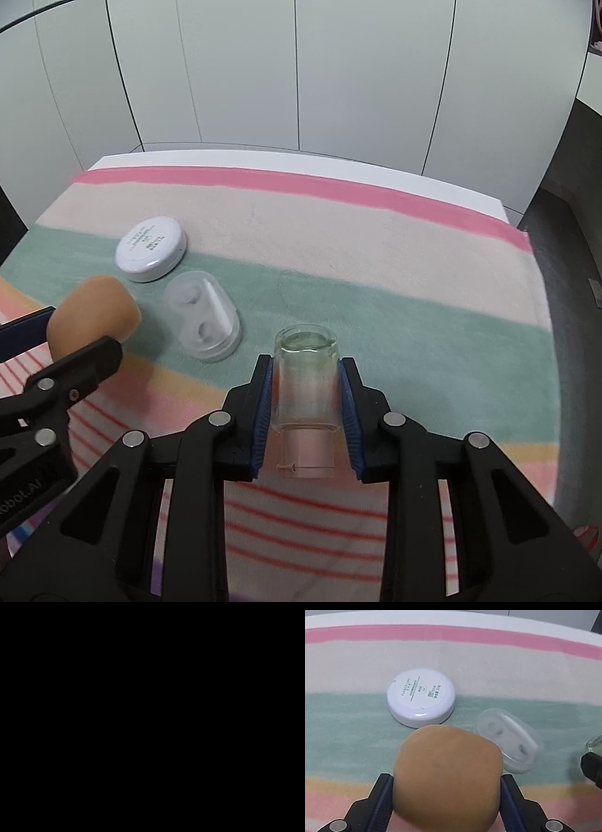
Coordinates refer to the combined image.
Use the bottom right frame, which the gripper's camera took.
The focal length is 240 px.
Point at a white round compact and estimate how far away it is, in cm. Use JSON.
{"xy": [421, 697], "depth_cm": 19.1}
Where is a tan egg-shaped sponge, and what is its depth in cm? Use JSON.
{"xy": [448, 782], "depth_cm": 11.3}
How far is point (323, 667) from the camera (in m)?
0.23
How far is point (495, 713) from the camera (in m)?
0.20
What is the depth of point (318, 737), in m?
0.18
